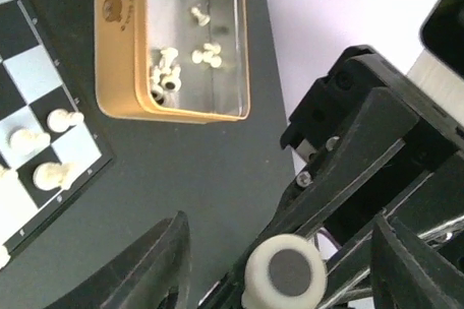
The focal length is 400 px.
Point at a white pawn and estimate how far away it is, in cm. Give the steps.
Pixel: (61, 119)
Edge pixels: (47, 120), (82, 120)
Span in pixels = 82 - 47 = 35 px
True span ≈ 2.5 cm
Depth = focal length * true span / span in pixels = 400 * 2.5 / 35 = 28.6 cm
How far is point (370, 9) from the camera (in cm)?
71.4
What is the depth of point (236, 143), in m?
0.559
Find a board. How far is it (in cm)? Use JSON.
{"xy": [9, 77], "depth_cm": 25.4}
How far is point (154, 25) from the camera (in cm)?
41.4
